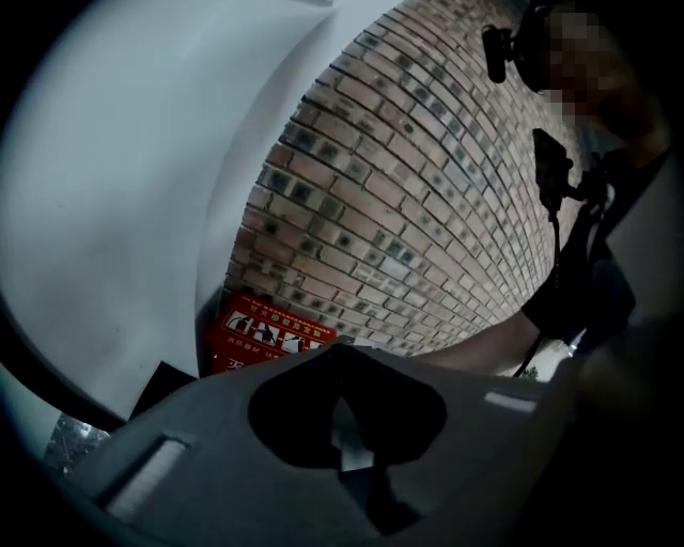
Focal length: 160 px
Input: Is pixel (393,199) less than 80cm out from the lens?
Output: Yes.
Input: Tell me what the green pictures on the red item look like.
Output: The pictures on the red item are white and black rather than green, and they seem to show figures in a row of panels.
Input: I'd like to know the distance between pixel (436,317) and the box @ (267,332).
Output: 70.9cm.
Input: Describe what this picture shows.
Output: A fisheye view past a dark gripper shows a brick-patterned wall, a smooth pale surface, a red item with white pictures and writing, and a person with a blurred face wearing head-mounted gear.
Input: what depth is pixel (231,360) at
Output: 35.4cm.
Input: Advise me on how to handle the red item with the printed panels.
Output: Hold it steadily by its sides and avoid scraping the printed face.
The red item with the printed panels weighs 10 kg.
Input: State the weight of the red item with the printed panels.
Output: It weighs 10 kg.
